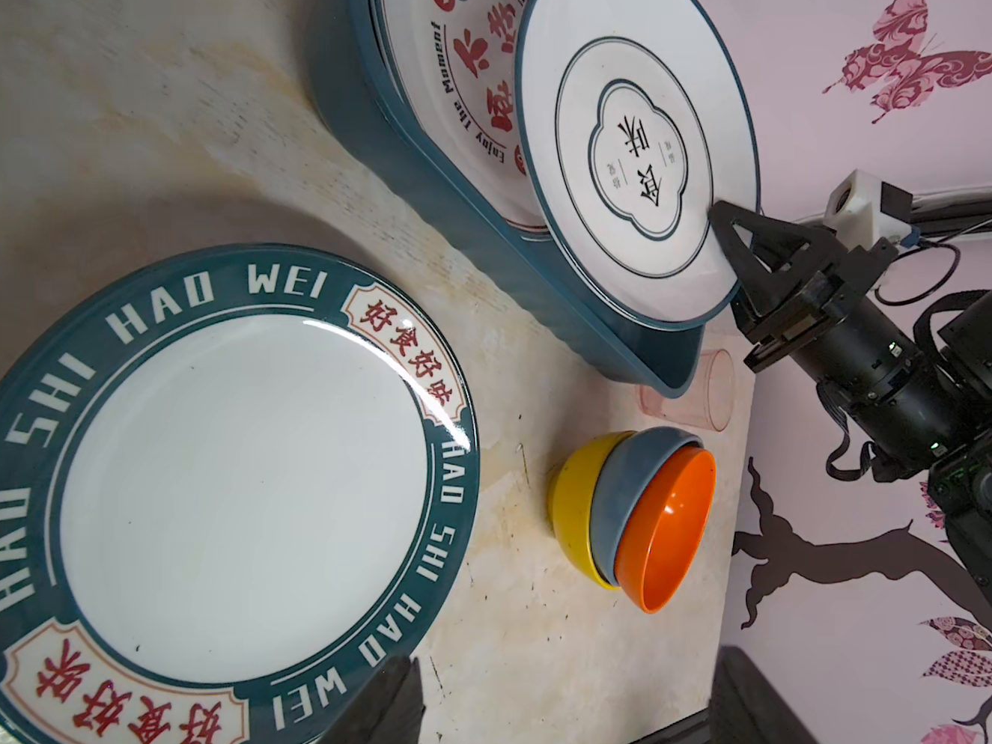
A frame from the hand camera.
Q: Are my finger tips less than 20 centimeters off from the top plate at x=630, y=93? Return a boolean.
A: false
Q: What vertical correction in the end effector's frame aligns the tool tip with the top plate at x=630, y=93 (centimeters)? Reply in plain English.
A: The up/down offset of the top plate at x=630, y=93 from the tool axis, in gripper coordinates, is 10.5 centimeters up.
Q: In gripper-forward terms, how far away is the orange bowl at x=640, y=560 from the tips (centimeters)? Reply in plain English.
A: For the fingertips to be even with the orange bowl at x=640, y=560, the arm must advance 17.4 centimeters.
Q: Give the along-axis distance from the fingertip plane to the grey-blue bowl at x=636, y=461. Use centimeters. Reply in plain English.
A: The axial distance from the jaws to the grey-blue bowl at x=636, y=461 is 21.6 centimeters.
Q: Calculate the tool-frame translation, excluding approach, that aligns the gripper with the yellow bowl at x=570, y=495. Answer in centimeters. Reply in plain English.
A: Aligning the claw with the yellow bowl at x=570, y=495 in gripper coordinates takes 1.2 centimeters to the right and 13.1 centimeters down.
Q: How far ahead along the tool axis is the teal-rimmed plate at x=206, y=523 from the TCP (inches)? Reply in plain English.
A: To be level with the teal-rimmed plate at x=206, y=523, the gripper must still advance 4.0 inches.
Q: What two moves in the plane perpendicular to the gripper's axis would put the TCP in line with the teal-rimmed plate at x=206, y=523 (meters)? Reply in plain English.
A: The in-plane displacement from the gripper axis to the teal-rimmed plate at x=206, y=523 amounts to 0.141 meters to the left and 0.047 meters down.
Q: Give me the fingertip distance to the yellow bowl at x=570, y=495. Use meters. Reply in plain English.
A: The distance from the fingertips to the yellow bowl at x=570, y=495 is 0.264 meters.
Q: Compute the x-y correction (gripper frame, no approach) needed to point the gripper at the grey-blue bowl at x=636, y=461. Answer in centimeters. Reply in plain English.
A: The sideways and vertical offset from the gripper's axis to the grey-blue bowl at x=636, y=461 is 5.5 centimeters to the right and 9.7 centimeters down.
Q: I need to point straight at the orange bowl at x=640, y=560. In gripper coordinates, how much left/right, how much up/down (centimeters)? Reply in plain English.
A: In the tool frame, pointing the fingers straight at the orange bowl at x=640, y=560 calls for a shift of 5.4 centimeters to the right and 13.8 centimeters down.
